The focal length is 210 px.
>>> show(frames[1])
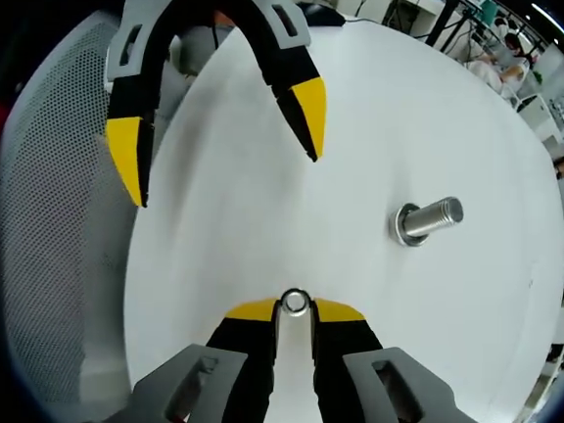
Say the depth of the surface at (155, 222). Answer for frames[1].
155 mm or so.
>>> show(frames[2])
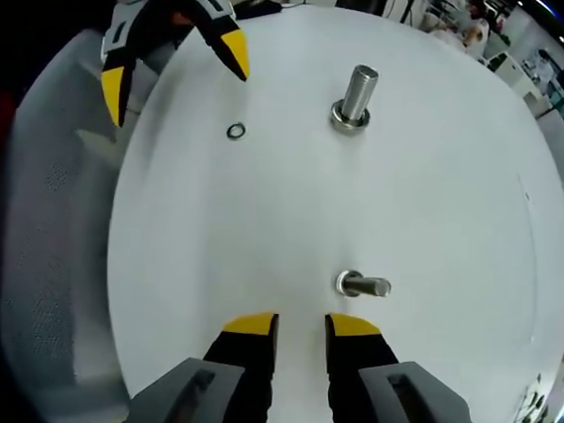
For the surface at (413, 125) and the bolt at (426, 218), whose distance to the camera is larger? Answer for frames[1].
I think the surface at (413, 125).
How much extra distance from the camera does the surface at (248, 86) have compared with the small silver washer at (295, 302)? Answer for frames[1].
That's about 64 mm.
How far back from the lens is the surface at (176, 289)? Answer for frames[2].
I'd say 141 mm.
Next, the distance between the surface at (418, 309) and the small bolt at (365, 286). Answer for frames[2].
About 86 mm.
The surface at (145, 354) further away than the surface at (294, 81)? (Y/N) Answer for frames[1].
Y
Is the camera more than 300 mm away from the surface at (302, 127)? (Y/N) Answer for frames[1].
N
